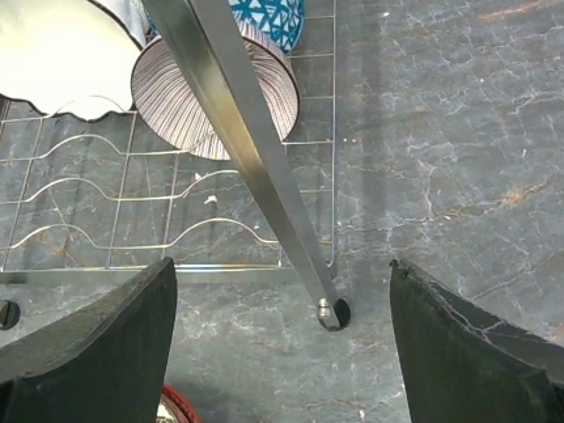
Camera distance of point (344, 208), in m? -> 0.392
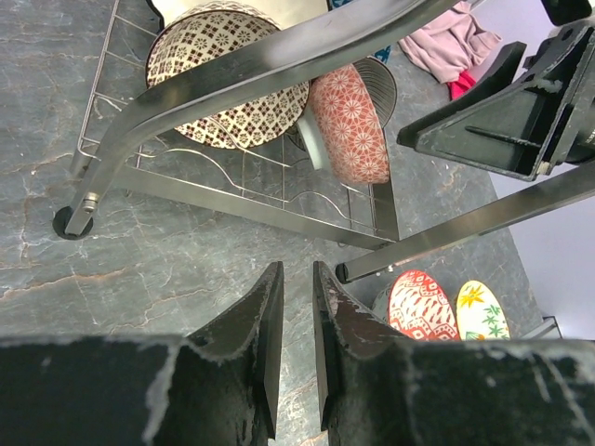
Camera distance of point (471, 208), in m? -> 0.669
